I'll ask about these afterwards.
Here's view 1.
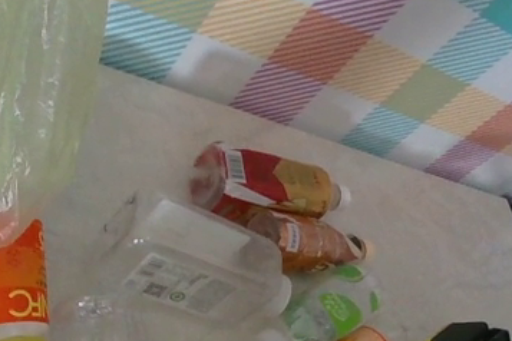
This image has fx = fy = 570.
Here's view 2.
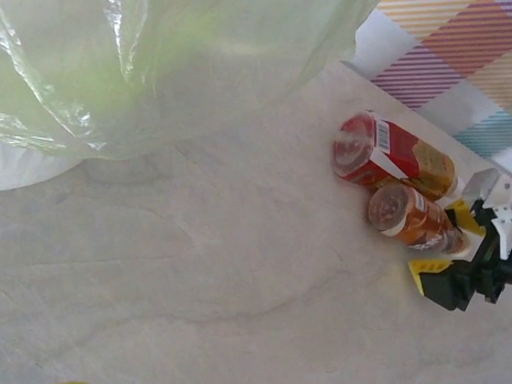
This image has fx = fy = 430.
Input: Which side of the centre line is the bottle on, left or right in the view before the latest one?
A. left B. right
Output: B
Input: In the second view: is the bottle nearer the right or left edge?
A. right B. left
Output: A
